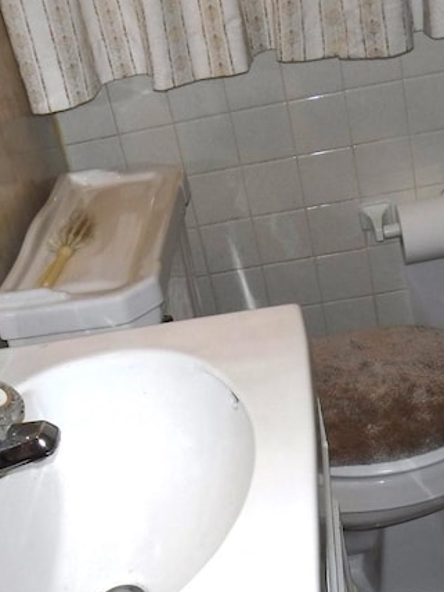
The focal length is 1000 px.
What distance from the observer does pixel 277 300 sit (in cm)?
225

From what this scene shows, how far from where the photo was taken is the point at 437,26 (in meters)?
1.86

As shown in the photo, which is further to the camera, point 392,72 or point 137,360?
point 392,72

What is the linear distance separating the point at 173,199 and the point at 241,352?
2.40ft

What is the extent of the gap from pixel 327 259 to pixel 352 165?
22cm

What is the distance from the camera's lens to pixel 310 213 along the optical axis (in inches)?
84.5

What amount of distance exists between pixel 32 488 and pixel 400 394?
78 cm

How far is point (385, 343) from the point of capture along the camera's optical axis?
1827 millimetres

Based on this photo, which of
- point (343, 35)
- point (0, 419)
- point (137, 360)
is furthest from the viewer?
point (343, 35)

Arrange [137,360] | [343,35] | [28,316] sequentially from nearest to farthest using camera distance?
1. [137,360]
2. [28,316]
3. [343,35]

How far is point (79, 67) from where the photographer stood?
1860mm

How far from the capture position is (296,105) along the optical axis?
2037 millimetres

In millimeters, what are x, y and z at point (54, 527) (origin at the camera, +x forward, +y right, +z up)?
(1095, -186, -257)

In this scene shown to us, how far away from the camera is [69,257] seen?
159 cm

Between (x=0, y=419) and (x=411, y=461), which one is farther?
(x=411, y=461)

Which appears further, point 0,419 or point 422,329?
point 422,329

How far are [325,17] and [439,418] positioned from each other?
743mm

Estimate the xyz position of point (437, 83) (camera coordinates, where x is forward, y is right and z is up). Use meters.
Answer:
(2.02, 0.42, 0.41)

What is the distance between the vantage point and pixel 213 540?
0.98 m

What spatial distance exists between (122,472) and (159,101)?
1053 millimetres

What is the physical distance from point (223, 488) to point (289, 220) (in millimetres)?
1192

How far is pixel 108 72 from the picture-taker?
1.91m

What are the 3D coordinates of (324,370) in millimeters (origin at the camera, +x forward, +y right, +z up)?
(1778, 181, -131)
